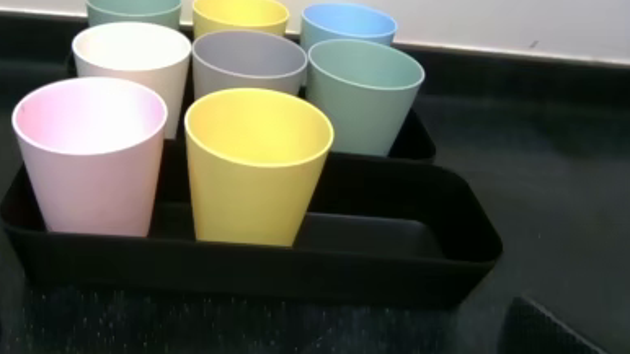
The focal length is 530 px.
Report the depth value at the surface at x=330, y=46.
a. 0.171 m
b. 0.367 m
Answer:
b. 0.367 m
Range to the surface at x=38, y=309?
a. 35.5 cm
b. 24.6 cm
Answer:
b. 24.6 cm
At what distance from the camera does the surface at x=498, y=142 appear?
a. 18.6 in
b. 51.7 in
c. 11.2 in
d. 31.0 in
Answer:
a. 18.6 in
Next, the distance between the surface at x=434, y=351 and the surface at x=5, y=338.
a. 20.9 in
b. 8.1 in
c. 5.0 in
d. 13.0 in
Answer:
b. 8.1 in
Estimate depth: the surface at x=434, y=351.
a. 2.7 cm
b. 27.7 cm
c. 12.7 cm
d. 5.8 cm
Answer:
b. 27.7 cm
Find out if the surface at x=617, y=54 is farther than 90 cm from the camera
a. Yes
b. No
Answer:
b. No
